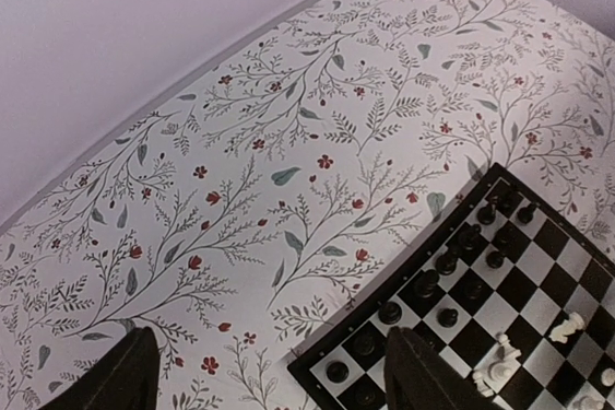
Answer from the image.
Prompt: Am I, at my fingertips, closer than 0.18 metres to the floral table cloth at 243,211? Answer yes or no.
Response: no

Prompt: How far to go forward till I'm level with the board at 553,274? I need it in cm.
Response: 12.6

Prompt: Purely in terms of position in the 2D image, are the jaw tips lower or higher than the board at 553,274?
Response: lower

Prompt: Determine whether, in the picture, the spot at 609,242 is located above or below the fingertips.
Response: above

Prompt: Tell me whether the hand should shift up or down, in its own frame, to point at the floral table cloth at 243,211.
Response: down

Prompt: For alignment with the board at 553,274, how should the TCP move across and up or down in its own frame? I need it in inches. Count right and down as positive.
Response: (+10.0, +4.6)

